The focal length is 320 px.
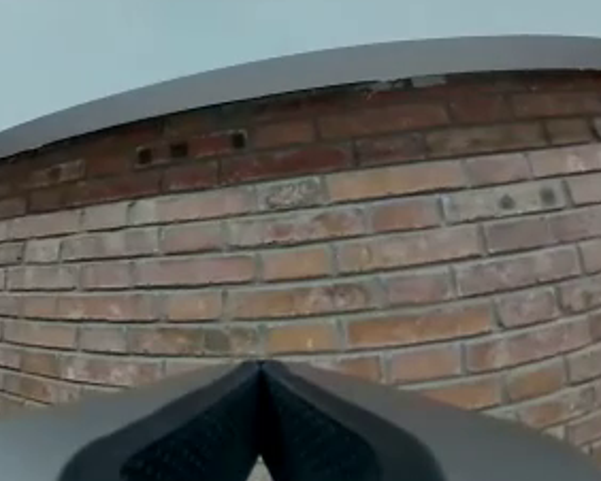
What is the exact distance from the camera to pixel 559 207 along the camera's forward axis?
49.8 centimetres

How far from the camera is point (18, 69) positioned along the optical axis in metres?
0.485

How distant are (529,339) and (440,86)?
467 millimetres

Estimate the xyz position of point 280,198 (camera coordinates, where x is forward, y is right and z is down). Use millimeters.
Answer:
(543, -34, -70)

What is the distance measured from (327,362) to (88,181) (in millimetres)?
586

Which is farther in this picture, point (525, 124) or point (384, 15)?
point (525, 124)

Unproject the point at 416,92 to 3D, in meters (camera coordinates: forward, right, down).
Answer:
(0.549, 0.220, -0.268)

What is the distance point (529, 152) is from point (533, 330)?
30.8cm

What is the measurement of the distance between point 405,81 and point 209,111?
1.253 feet

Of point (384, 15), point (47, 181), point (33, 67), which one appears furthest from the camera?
point (47, 181)

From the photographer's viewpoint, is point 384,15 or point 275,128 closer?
point 384,15

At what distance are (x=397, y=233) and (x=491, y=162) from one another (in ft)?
0.704

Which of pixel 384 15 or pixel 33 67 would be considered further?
pixel 33 67

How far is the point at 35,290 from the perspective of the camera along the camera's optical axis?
22.08 inches

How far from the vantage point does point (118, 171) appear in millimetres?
582

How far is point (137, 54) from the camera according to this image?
44.9cm

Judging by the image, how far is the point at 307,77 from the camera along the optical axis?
1.587 feet

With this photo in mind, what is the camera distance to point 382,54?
0.441m

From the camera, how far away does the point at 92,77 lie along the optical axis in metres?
0.453

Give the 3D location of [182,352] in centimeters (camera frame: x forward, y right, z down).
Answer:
(51.5, -19.6, 19.4)

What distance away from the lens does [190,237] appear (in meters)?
0.546

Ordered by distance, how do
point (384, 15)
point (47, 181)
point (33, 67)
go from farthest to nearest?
point (47, 181)
point (33, 67)
point (384, 15)

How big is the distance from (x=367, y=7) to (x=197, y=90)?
305 millimetres
